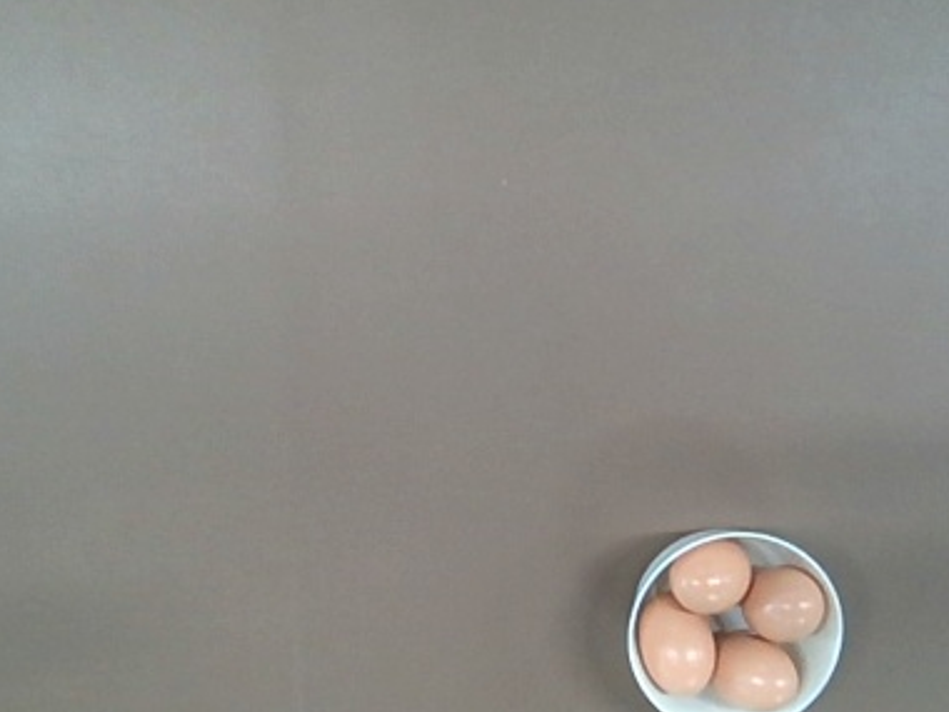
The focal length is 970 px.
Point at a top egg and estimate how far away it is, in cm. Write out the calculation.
Location: (710, 578)
Edge pixels: (668, 577), (750, 577)
Span in pixels = 750 − 668 = 82 px
Actual span ≈ 4.5 cm
Distance from the camera = focal length × actual span ÷ span in pixels = 970 × 4.5 ÷ 82 = 53.2 cm
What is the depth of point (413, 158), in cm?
53.0
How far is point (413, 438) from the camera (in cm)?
55.3
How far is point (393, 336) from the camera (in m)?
0.545
